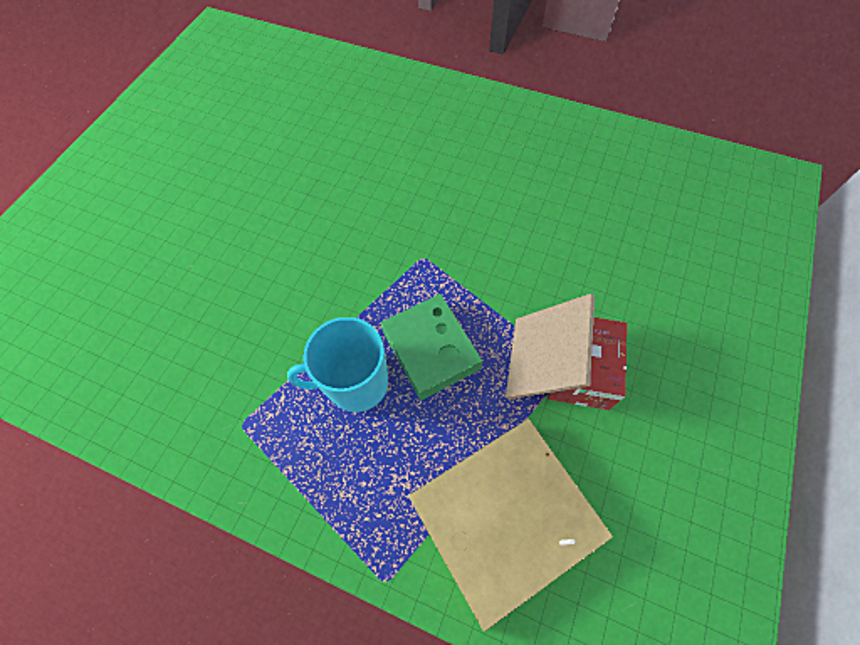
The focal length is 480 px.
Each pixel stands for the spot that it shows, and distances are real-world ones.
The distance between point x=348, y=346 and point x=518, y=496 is 10.7 inches.
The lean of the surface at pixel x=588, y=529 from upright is 90 deg.
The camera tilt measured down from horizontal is 64 deg.
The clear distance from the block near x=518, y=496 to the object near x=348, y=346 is 4.6 inches.
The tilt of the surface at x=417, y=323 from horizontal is 0 deg.
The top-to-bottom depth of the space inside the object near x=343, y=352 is 3.9 inches.
